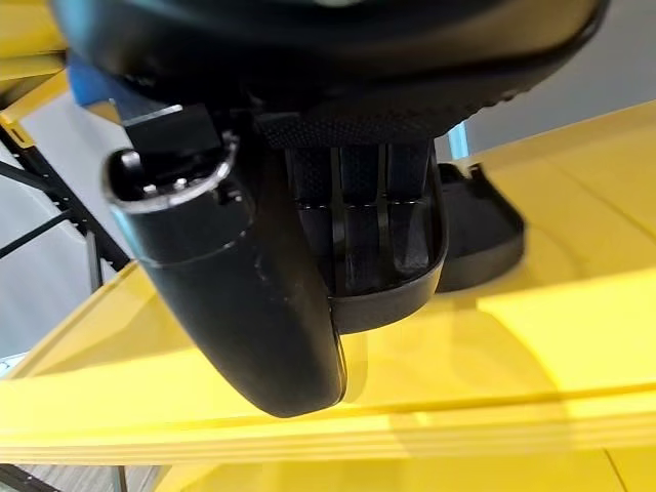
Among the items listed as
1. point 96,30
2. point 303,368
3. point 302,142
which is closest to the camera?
point 96,30

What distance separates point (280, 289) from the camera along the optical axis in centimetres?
7.7

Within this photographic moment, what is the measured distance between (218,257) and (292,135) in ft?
0.10

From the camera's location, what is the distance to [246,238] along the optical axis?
0.216 feet

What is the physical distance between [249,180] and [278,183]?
0.41 inches

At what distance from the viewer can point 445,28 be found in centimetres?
3.9

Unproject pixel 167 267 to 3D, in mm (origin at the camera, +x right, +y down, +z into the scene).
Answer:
(-31, 2, 60)

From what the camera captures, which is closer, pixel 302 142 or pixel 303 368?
pixel 302 142

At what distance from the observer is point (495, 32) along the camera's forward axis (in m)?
0.04

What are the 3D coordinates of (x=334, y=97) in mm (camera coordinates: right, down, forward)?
(1, -26, 51)

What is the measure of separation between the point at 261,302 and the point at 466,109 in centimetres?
5.7

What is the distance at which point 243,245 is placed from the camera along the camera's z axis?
6.6 cm

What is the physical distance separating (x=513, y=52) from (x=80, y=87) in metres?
0.08

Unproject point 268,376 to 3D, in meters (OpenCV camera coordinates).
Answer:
(-0.017, 0.034, 0.086)

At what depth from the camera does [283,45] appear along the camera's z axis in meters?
0.04

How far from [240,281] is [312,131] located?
0.04 metres

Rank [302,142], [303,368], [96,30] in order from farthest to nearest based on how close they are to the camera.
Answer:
[303,368]
[302,142]
[96,30]

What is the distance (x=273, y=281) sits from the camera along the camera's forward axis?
0.243 feet

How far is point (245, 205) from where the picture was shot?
63mm

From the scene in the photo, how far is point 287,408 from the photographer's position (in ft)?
0.32

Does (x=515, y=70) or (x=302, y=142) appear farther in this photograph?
(x=302, y=142)

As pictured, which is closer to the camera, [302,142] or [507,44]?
[507,44]
